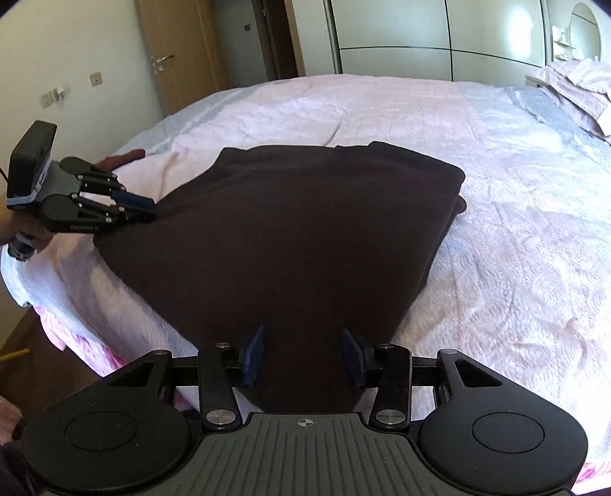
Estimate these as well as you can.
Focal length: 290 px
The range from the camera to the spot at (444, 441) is 1.7 inches.
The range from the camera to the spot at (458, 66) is 57.9 inches.
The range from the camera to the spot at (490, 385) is 2.5 inches.
